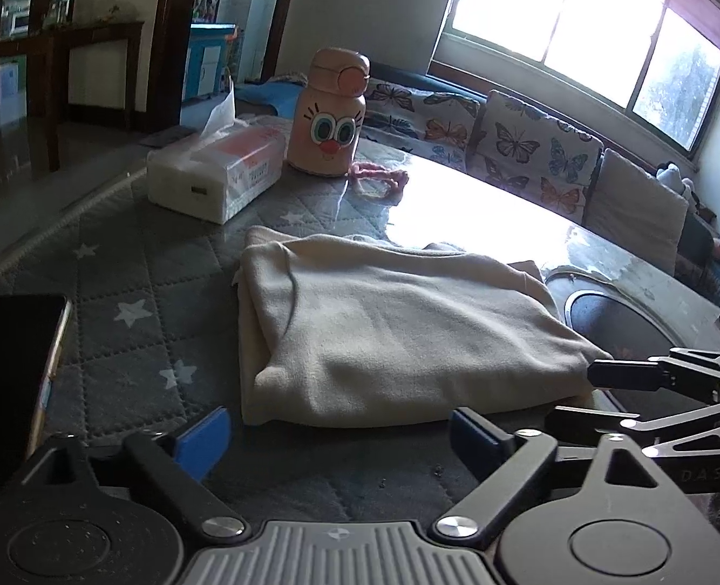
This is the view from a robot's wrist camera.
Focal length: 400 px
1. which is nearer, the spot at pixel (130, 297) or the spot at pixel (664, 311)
spot at pixel (130, 297)
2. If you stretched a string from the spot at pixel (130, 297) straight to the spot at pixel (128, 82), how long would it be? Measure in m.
2.54
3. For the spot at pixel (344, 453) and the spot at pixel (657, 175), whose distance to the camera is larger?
spot at pixel (657, 175)
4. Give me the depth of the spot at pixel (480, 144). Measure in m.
1.61
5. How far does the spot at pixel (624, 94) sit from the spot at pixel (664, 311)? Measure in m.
2.48
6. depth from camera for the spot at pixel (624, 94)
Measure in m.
2.03
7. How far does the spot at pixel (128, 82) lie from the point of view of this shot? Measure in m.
1.97
